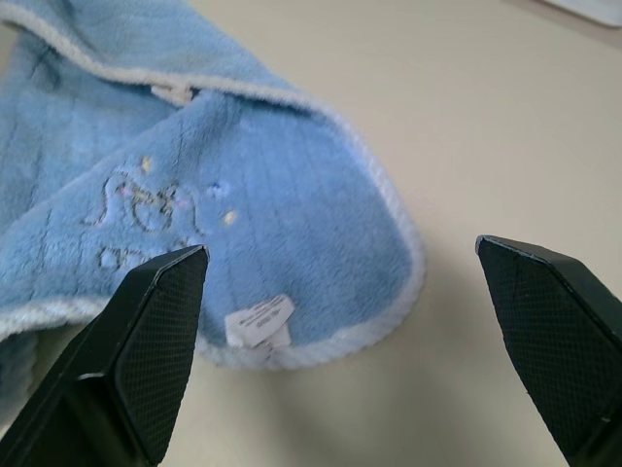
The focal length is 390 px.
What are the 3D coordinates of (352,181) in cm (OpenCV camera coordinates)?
(2.3, -2.6, 19.1)

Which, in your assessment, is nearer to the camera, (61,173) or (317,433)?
(317,433)

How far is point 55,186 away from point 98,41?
4.69 inches

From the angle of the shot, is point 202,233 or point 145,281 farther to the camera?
point 202,233

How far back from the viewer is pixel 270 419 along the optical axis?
0.125 metres

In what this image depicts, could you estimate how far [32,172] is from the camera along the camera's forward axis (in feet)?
0.569

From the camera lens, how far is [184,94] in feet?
0.696

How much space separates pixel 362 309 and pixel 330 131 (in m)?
0.105

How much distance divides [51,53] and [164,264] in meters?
0.221

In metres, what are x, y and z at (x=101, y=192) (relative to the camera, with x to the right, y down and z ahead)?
(-0.085, -0.017, 0.159)

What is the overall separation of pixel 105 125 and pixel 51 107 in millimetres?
33

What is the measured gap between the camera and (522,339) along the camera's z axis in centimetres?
8.2

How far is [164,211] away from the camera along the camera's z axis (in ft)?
0.545

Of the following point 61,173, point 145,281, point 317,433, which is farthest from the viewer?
point 61,173

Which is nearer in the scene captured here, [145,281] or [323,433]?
[145,281]

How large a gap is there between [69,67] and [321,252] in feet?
0.622

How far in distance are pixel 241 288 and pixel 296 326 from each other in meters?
0.026

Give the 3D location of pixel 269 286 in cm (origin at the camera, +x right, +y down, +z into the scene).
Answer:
(-1.4, 2.1, 15.3)

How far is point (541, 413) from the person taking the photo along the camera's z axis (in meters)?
0.076

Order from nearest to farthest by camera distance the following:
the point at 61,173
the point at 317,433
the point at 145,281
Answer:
the point at 145,281
the point at 317,433
the point at 61,173

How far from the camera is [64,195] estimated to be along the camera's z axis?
0.153 m

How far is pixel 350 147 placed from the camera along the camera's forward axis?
0.674 ft

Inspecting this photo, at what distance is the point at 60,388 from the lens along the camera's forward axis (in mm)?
53
